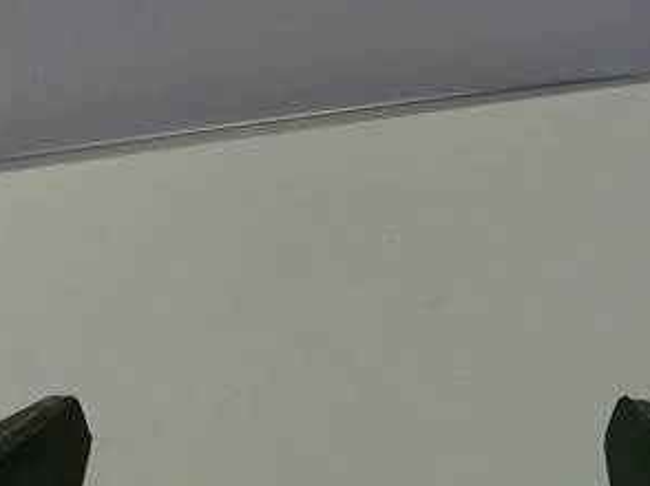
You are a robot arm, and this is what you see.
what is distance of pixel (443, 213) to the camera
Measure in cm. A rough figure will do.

70

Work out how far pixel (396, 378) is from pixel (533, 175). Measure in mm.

226

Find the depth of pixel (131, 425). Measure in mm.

610

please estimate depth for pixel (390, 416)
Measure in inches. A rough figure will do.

22

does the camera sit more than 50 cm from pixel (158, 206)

Yes

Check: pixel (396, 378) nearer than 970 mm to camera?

Yes

